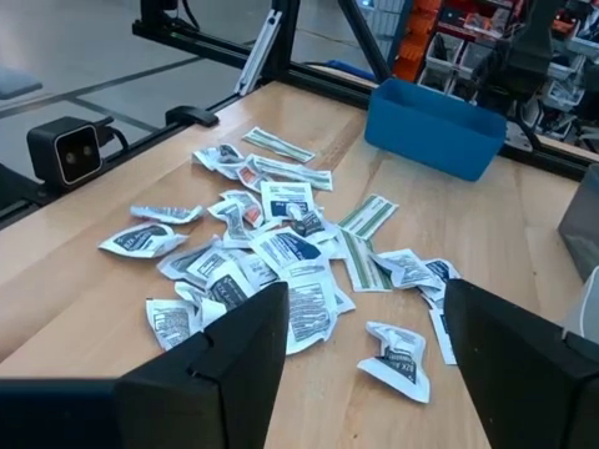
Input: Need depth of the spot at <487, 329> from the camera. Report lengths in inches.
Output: 3.1
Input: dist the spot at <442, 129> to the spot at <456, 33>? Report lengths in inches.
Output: 75.8
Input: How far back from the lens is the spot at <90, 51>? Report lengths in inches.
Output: 116.2
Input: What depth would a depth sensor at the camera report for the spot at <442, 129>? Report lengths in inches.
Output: 20.1
